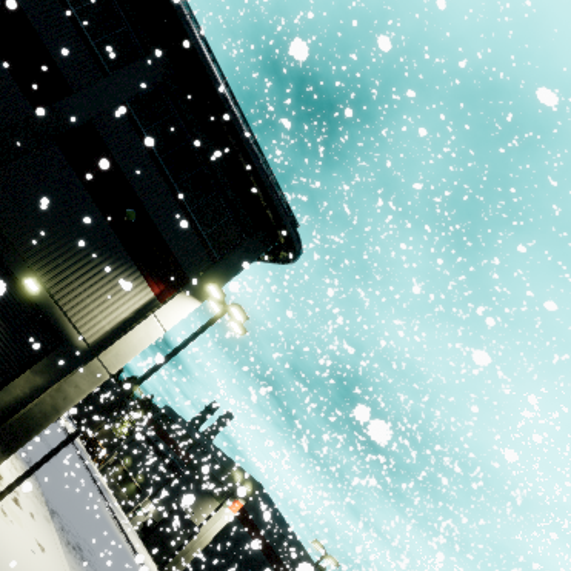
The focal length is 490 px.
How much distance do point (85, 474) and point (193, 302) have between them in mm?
34423

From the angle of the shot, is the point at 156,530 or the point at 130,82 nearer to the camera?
the point at 130,82

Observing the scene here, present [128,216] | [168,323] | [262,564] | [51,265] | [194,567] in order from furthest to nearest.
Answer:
1. [262,564]
2. [194,567]
3. [168,323]
4. [128,216]
5. [51,265]

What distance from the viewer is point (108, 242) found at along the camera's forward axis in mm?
17220

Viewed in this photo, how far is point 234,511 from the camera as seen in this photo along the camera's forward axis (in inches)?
1789

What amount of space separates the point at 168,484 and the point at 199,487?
4419 mm

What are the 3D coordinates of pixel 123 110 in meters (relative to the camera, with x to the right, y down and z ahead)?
(-2.84, -3.06, 8.14)

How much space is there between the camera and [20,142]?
49.0 ft

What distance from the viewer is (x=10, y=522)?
1487 centimetres

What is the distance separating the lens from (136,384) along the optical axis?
689 inches

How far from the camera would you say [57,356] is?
16699 millimetres

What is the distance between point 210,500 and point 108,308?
36.3 m

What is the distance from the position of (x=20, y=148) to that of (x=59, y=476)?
78.6ft

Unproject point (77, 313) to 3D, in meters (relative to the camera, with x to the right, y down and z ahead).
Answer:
(-7.41, 0.93, 16.91)

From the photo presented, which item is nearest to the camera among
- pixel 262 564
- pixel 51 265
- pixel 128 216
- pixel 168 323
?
pixel 51 265

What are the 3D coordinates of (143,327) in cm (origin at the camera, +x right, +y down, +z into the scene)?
(-540, 150, 1821)

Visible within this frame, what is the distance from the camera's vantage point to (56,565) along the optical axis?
1625 cm

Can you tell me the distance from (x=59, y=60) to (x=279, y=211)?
963 cm

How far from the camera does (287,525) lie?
161ft

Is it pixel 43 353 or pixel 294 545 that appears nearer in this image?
pixel 43 353

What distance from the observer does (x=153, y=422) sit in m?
63.0

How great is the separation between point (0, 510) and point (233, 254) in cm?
1164
